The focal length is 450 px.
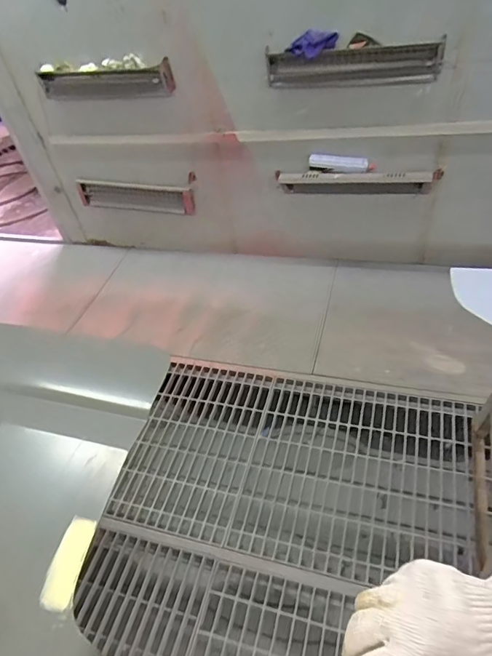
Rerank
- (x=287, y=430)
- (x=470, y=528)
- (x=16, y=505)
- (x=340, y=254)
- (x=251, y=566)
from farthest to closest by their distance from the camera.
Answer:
(x=340, y=254) > (x=287, y=430) > (x=470, y=528) > (x=251, y=566) > (x=16, y=505)

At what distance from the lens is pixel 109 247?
2514 mm

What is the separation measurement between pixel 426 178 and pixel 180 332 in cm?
122.7

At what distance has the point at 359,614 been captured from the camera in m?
0.358

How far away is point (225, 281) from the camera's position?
221.8 centimetres

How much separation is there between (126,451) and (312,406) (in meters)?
0.921

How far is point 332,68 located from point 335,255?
0.976 meters

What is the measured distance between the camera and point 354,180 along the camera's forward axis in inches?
71.65

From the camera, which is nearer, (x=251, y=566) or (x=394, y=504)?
(x=251, y=566)

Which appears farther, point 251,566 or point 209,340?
point 209,340

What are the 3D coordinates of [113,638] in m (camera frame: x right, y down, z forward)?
(-0.382, 0.894, 1.297)

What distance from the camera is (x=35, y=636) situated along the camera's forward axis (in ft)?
2.381

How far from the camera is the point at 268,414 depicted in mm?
1713

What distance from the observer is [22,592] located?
30.10 inches

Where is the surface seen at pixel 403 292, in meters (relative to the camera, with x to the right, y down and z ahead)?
(0.664, -0.152, 1.903)

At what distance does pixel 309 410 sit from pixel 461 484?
599 millimetres

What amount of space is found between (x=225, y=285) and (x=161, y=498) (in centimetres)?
102.4

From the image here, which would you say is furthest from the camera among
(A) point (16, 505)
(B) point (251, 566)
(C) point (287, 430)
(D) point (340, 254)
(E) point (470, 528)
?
(D) point (340, 254)

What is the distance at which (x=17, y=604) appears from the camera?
0.749m

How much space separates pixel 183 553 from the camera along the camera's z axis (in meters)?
1.410

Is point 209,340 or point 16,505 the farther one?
point 209,340

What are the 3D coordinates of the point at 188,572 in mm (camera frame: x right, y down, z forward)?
(-180, 761, 1403)

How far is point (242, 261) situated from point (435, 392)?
3.405 ft
